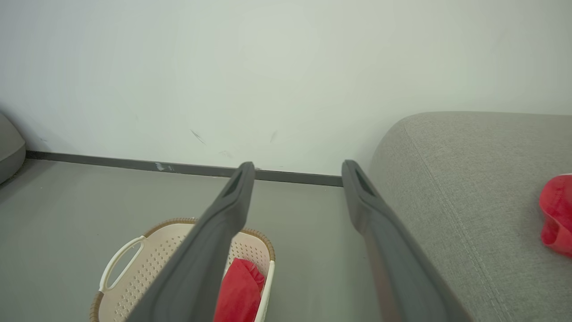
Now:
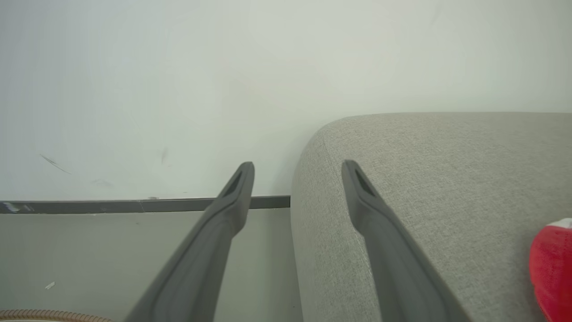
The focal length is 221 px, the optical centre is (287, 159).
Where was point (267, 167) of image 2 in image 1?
[348, 152]
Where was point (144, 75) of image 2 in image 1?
[274, 79]
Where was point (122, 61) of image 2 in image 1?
[262, 69]
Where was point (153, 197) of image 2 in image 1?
[257, 168]
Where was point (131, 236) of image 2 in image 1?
hidden
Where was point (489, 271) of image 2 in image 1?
[514, 198]
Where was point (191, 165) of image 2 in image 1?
[290, 145]
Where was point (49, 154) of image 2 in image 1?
[197, 130]
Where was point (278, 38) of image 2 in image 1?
[374, 53]
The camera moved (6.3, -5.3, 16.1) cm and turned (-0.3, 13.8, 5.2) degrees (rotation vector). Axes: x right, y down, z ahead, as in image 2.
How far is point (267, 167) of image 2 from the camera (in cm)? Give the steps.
Same point in image 1: (348, 152)
Lens distortion: small
Corrected for the turn = (348, 152) rotated by (0.3, -13.8, -5.2) degrees = (292, 148)
Parallax in x = 292 - 267 = 25 px
Pixels from centre = 292 - 287 = 5 px
Depth = (focal length · move right - pixels from centre · move ahead) / parallax = (221 · 6.3 - 5 · 16.1) / 25 = (1392.3 - 80.5) / 25 = 1311.8 / 25 = 52.5 cm
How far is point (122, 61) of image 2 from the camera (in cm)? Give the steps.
Same point in image 1: (262, 69)
Lens distortion: too large to triangulate
Depth by eye ≈ 35.6 cm
